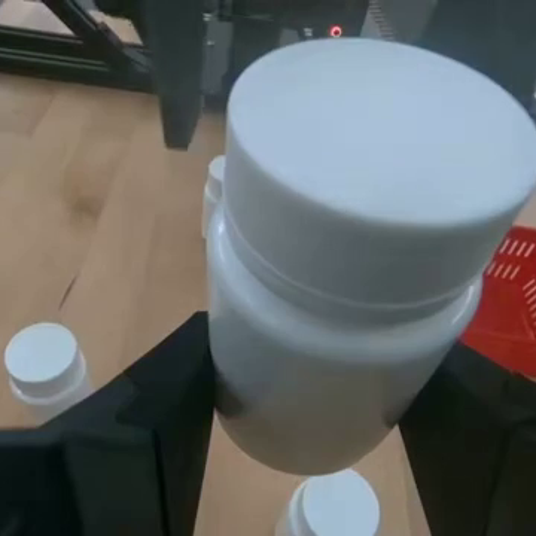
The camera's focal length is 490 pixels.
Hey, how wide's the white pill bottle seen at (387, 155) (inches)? It's about 1.6 in across.
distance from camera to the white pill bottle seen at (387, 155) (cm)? 5.8 cm.
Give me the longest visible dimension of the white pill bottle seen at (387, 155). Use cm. I make the white pill bottle seen at (387, 155) about 7.9 cm.
